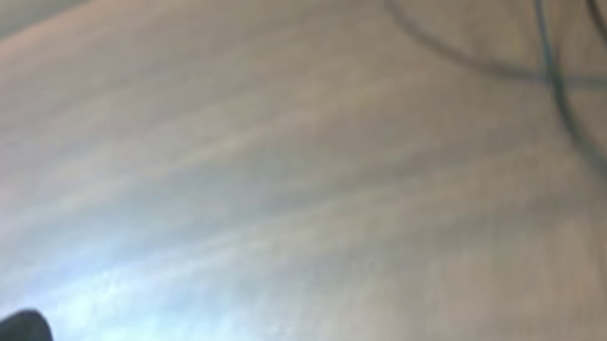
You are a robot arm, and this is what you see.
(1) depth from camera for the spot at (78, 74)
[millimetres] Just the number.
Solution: 540
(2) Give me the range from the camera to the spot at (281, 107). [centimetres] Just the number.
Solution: 45.0
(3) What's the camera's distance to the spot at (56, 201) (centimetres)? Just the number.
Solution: 51.3
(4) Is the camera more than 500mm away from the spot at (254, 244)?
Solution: No.
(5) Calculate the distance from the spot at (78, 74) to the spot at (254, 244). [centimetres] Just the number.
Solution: 22.0
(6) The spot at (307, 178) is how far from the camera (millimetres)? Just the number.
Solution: 427
